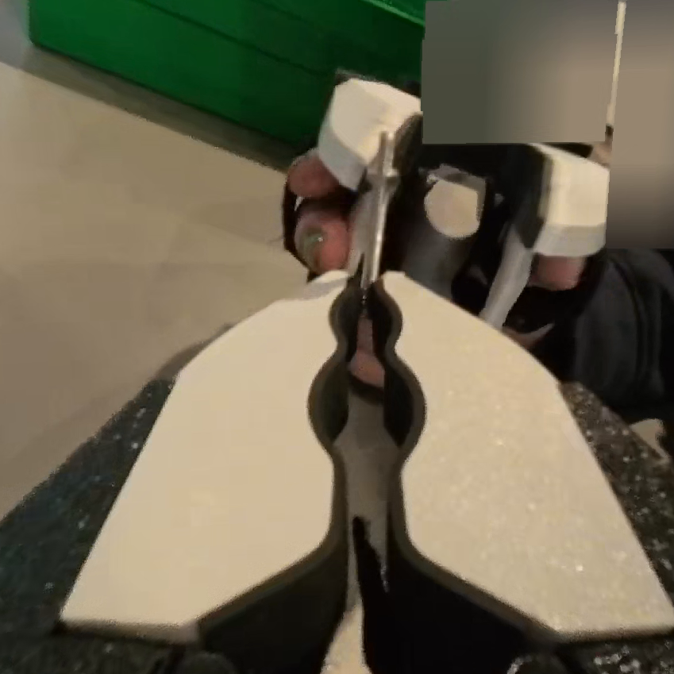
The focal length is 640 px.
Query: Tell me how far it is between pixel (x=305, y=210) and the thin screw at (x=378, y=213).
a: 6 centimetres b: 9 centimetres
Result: a
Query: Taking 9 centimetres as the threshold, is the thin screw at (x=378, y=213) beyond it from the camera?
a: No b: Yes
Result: b
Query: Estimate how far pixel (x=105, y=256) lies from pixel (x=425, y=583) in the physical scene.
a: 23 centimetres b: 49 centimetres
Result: a
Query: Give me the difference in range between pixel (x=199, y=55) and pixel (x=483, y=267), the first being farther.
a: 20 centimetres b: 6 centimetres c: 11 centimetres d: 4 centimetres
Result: a
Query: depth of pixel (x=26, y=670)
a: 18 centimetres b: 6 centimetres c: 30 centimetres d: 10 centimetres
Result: b
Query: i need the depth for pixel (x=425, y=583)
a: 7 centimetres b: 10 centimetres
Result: a
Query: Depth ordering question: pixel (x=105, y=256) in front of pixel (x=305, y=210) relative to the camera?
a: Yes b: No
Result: b
